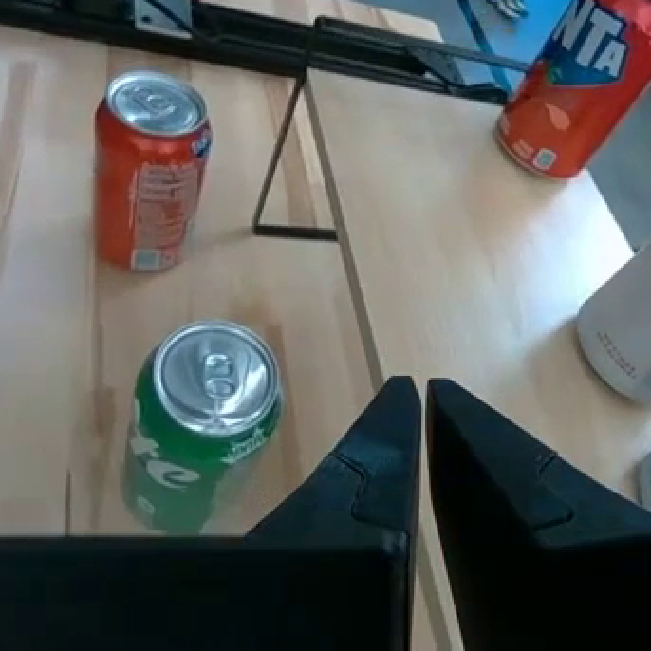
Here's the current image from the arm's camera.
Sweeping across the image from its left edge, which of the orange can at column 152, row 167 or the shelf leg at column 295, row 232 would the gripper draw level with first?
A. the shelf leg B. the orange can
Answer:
B
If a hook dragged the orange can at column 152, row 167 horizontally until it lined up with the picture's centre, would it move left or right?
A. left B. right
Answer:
B
